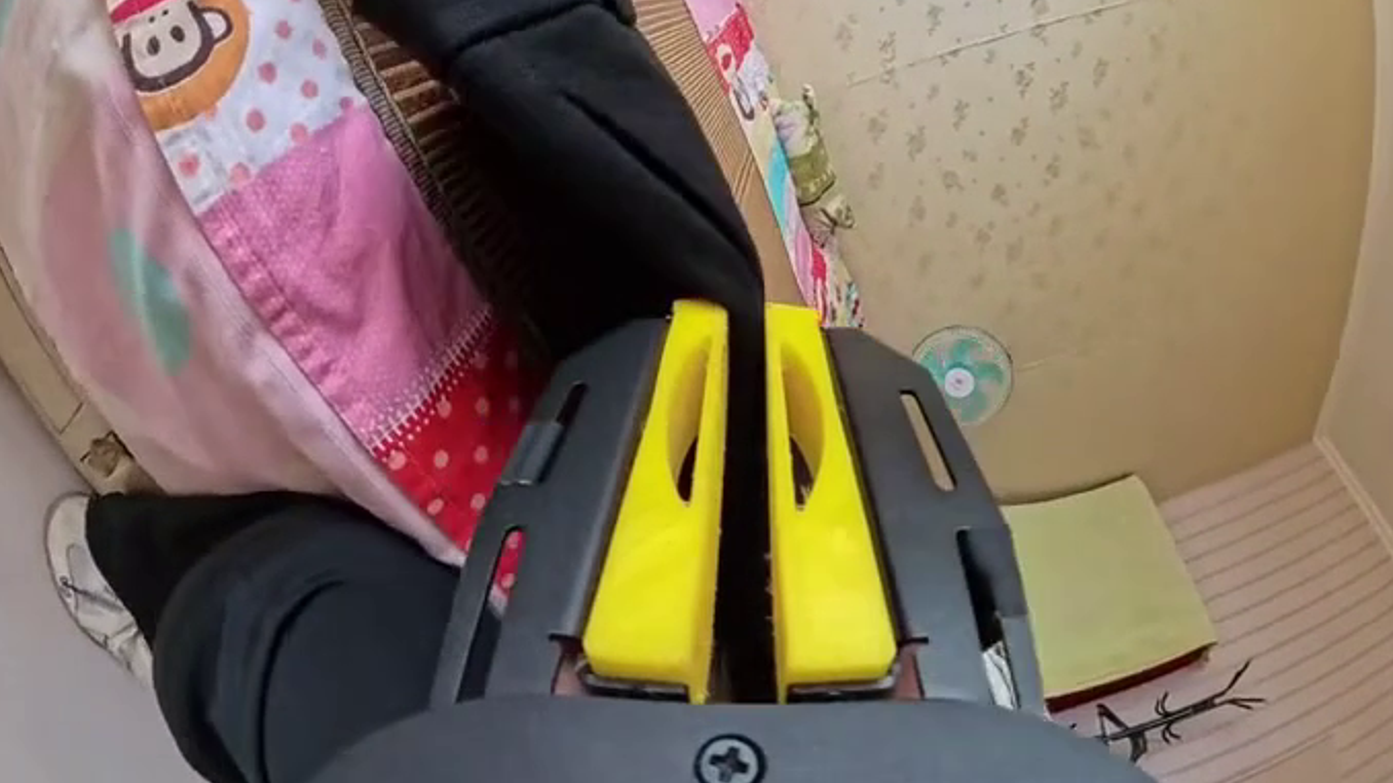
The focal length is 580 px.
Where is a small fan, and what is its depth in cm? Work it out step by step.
Position in the image: (970, 366)
Endpoints: (943, 330), (997, 408)
Apparent span = √((997 − 943)² + (408 − 330)²) = 95 px
True span ≈ 37.3 cm
Depth = focal length × true span / apparent span = 580 × 37.3 / 95 = 227.7 cm
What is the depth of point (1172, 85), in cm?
181.1
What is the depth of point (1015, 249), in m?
2.22
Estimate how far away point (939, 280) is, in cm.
231.5
